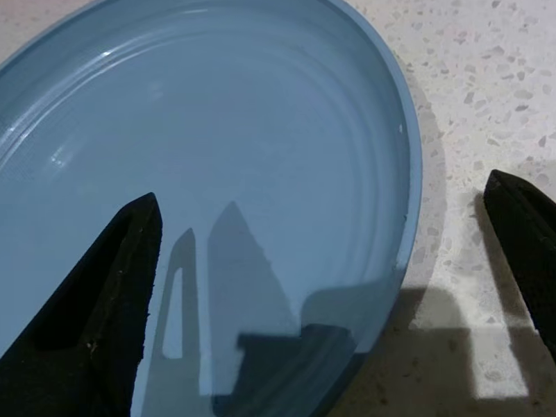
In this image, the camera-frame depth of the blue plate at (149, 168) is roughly 19.5 cm.
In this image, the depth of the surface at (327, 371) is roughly 12.8 cm.
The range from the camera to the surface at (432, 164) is 16.2 cm.
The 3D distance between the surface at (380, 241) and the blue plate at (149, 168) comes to 10.6 cm.
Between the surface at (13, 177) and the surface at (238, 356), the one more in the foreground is the surface at (238, 356).
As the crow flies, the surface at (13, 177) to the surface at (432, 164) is 19.0 cm.
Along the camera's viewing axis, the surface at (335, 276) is 14.6 cm out.
